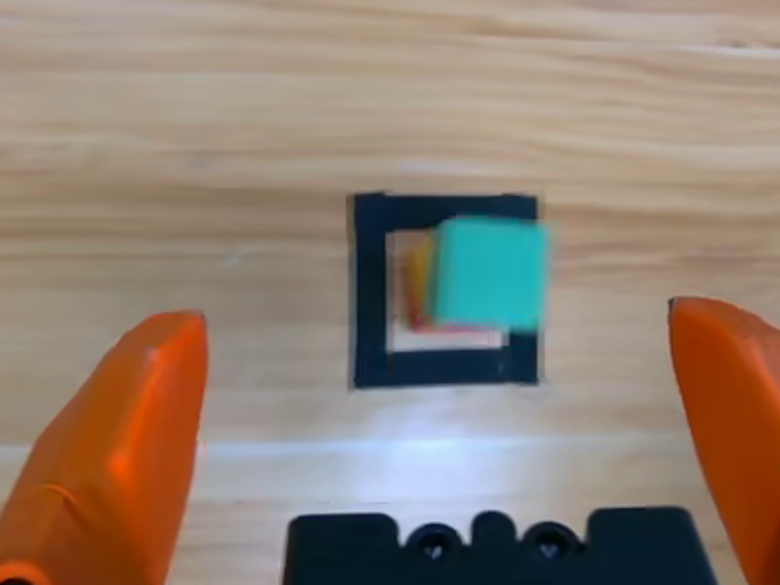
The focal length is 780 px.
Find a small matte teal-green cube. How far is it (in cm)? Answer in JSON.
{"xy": [492, 267], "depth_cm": 33.4}
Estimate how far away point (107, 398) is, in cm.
10.7
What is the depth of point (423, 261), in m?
0.412
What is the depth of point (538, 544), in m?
0.079
